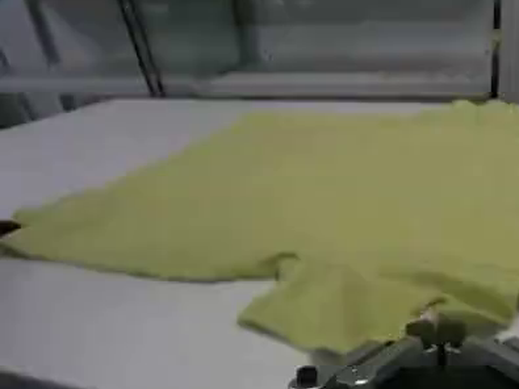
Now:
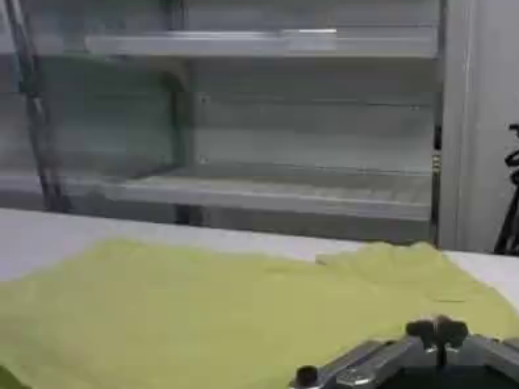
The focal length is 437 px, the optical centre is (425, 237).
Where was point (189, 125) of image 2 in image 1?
[252, 22]
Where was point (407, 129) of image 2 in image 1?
[460, 9]
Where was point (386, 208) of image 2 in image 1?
[448, 86]
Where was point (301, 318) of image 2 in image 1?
[418, 149]
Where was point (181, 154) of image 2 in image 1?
[247, 51]
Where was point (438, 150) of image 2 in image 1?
[497, 29]
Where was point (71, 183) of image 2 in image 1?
[171, 82]
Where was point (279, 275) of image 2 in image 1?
[388, 127]
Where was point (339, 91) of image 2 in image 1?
out of view
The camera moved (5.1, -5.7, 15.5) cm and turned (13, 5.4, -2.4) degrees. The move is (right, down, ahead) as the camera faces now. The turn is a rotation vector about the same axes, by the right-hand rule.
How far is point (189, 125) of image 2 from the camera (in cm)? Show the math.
In image 1: (252, 22)
Lens distortion: small
Without the rotation = (252, 22) rotated by (-13, -5.4, 2.4) degrees = (226, 121)
Shift in x = 226 - 189 = 37 px
Pixels from centre = 226 - 425 = -199 px
Depth = (focal length * move right - pixels from centre * move ahead) / shift = (437 * 5.1 - (-199) * 15.5) / 37 = (2228.7 - (-3084.5)) / 37 = 5313.2 / 37 = 143.6 cm
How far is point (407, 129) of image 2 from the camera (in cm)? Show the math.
In image 1: (460, 9)
Lens distortion: small
Without the rotation = (460, 9) rotated by (-13, -5.4, 2.4) degrees = (424, 125)
Shift in x = 424 - 407 = 17 px
Pixels from centre = 424 - 425 = -1 px
Depth = (focal length * move right - pixels from centre * move ahead) / shift = (437 * 5.1 - (-1) * 15.5) / 17 = (2228.7 - (-15.5)) / 17 = 2244.2 / 17 = 132.0 cm
